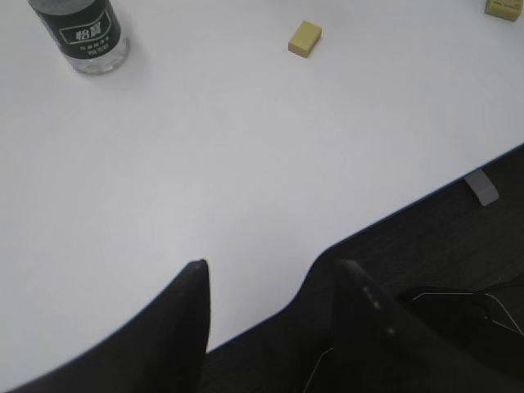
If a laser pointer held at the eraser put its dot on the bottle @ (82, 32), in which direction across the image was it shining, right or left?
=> Left.
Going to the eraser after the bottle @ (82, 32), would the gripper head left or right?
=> Right.
